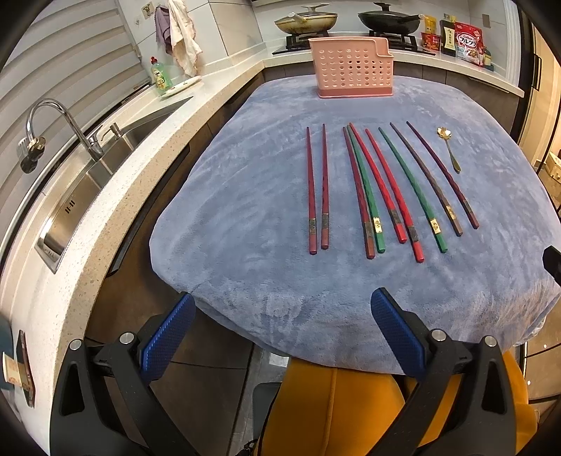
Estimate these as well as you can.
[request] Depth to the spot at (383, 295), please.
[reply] It's roughly 10cm from the lens.
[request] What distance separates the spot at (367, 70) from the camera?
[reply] That's 35cm.
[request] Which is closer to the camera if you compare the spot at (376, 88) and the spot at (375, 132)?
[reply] It's the spot at (375, 132).
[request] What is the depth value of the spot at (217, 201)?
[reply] Roughly 28cm.
